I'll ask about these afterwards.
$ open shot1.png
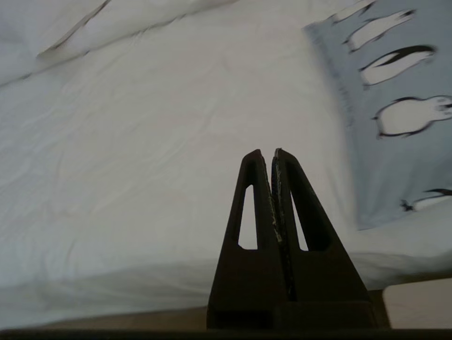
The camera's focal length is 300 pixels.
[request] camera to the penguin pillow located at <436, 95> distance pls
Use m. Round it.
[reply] About 0.43 m.
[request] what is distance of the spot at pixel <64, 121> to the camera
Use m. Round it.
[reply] About 1.06 m.
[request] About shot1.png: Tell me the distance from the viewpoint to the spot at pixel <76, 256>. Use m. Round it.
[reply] About 0.72 m.
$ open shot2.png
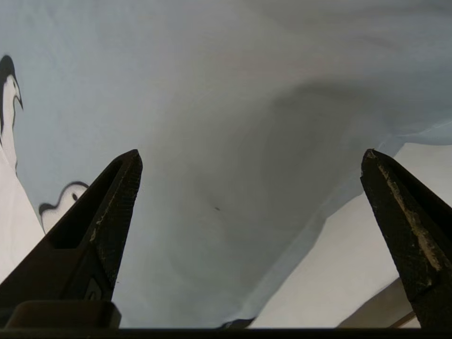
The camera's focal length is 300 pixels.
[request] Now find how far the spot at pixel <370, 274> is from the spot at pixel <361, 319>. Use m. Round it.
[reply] About 0.04 m.
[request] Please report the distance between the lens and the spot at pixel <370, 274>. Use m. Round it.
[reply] About 0.25 m.
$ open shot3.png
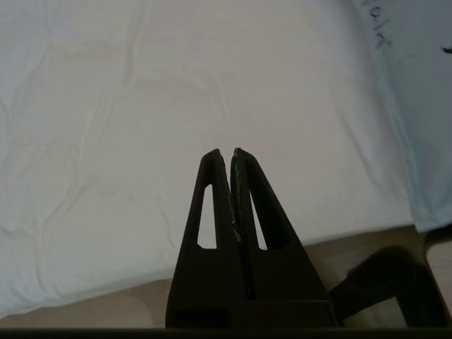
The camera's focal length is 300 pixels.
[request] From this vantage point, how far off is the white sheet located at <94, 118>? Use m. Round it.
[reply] About 0.54 m.
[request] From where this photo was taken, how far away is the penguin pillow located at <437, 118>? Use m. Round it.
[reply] About 0.32 m.
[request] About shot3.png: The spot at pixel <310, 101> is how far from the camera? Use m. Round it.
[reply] About 0.44 m.
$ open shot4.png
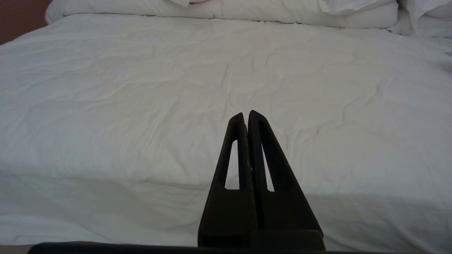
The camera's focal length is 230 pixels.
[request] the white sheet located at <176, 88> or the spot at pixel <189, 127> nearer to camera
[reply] The spot at pixel <189, 127>.
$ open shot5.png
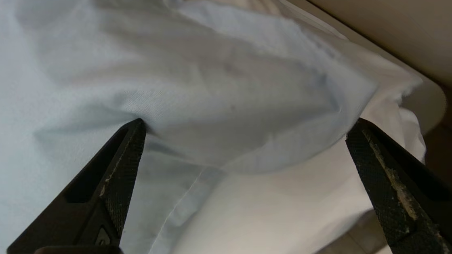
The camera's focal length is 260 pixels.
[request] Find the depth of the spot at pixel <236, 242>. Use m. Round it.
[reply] About 0.24 m.
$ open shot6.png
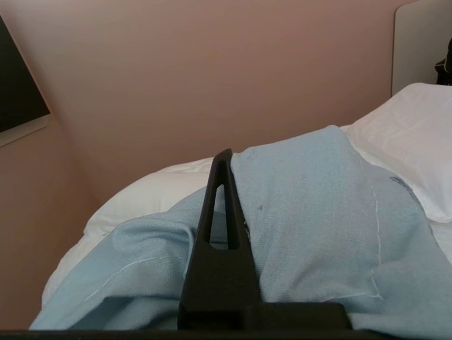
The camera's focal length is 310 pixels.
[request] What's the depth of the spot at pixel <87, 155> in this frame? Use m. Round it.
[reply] About 2.42 m.
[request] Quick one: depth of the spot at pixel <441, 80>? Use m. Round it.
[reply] About 1.62 m.
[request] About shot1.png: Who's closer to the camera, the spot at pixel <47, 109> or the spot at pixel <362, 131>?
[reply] The spot at pixel <362, 131>.
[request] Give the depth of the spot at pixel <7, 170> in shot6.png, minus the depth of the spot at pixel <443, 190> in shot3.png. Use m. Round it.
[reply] 1.48 m.
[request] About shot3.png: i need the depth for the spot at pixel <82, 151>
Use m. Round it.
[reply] About 0.54 m.
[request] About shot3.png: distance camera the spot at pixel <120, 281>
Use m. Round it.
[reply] About 0.55 m.
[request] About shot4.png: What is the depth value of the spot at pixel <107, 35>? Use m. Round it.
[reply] About 0.89 m.
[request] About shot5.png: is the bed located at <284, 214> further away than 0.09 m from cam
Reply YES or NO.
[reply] YES.
